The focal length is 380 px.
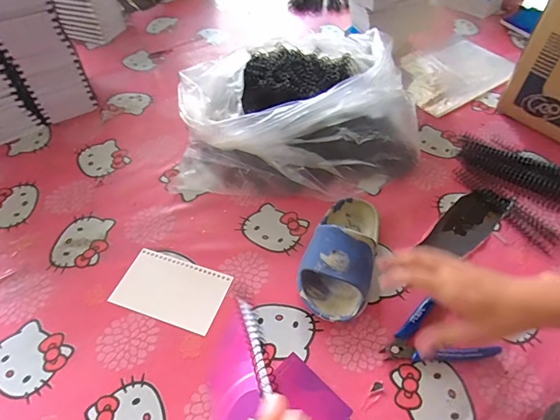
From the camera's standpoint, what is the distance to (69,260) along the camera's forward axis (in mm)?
495

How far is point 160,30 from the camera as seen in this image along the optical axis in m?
0.88

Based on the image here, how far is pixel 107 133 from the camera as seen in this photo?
651mm

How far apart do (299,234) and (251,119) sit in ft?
0.56

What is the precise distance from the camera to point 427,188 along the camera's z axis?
0.56 meters

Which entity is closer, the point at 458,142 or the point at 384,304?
the point at 384,304

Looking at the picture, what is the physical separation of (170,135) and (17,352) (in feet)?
1.24

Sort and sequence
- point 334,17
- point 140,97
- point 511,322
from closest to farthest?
point 511,322 → point 140,97 → point 334,17

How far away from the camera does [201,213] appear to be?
1.766 feet

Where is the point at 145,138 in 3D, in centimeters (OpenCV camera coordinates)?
(-22.8, -12.1, 64.3)

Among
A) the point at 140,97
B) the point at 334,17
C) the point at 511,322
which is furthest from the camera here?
the point at 334,17

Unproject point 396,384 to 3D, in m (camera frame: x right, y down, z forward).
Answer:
(0.120, 0.181, 0.393)

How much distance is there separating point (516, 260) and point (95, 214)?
56.7 centimetres

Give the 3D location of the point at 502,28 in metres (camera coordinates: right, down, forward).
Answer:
(0.477, -0.387, 0.811)

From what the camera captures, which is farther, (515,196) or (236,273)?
(515,196)

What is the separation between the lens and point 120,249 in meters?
0.50

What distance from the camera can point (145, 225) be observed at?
526 millimetres

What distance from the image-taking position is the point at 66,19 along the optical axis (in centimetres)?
77.1

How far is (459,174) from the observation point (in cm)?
57.2

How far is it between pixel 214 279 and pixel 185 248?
2.47 inches

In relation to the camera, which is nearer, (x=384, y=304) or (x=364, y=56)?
(x=384, y=304)

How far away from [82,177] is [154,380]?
34.1 centimetres

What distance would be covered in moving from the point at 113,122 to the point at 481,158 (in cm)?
61.2
